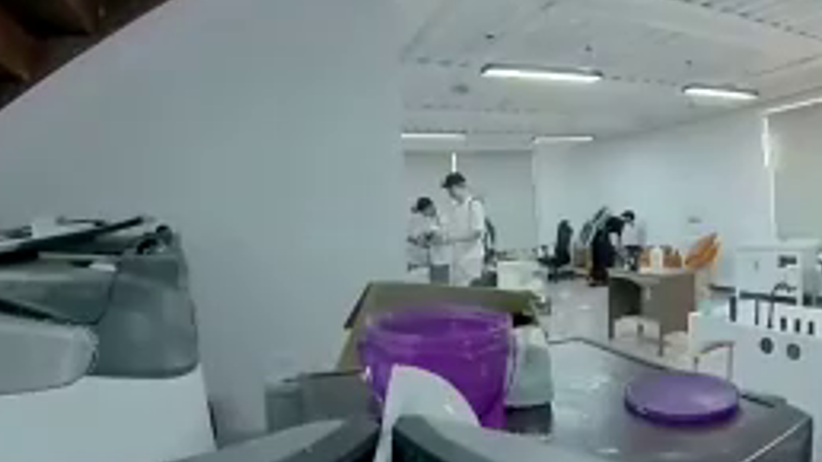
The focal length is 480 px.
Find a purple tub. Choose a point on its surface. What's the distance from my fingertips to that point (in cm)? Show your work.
Where the fingertips would meet: pixel (365, 411), depth ≈ 10.7 cm
Purple tub: pixel (457, 342), depth ≈ 45.0 cm
Forward = object depth − fingertip depth = 45.0 − 10.7 = 34.3 cm
Right of the fingertips ≈ 6.6 cm
Down from the fingertips ≈ 10.0 cm
Straight-line distance = √(forward² + right² + down²) = √(34.3² + 6.6² + 10.0²) = 36.3 cm
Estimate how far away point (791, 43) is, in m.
3.522
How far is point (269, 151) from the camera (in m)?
1.674
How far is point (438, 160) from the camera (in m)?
5.237
